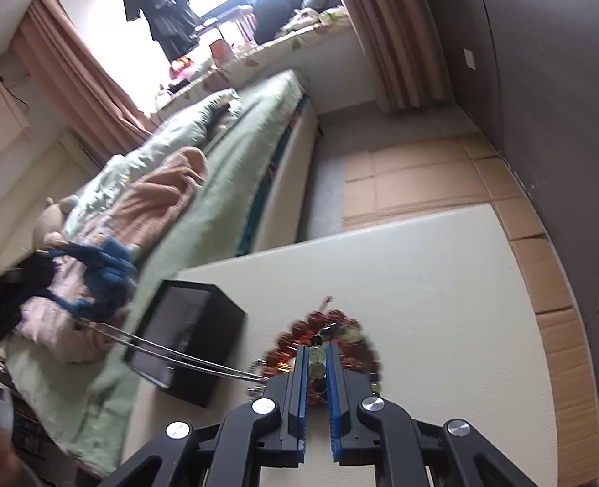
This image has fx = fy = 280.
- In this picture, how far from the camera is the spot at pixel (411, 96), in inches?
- About 52.2 inches.
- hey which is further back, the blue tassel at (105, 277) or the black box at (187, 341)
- The black box lies farther out.
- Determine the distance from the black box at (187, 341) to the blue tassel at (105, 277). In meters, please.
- Around 0.124 meters.
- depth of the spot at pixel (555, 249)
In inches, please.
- Around 22.3 inches.
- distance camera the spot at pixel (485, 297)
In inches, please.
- Depth: 7.6 inches.
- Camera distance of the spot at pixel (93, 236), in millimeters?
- I'd say 564 millimeters.
